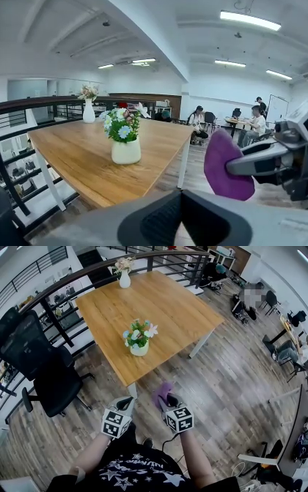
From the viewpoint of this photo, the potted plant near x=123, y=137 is 330mm away.
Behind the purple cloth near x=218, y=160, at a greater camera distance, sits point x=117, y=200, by 49mm.
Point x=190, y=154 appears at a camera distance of 2062mm.
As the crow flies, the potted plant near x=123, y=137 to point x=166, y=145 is 277mm.
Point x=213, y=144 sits 177mm from the camera.
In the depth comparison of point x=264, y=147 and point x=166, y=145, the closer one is point x=264, y=147.
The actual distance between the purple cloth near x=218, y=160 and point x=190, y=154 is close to 2077mm.
